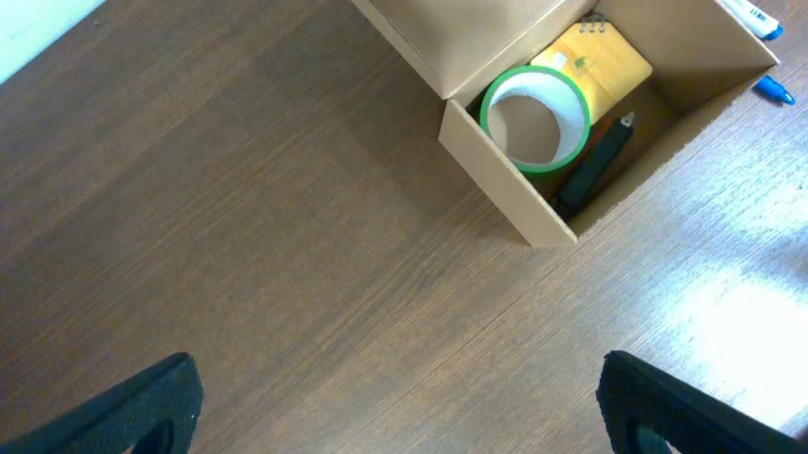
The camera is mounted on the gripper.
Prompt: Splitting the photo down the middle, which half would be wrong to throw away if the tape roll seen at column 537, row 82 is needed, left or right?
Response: Right.

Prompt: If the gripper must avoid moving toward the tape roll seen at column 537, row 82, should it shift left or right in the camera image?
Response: Left.

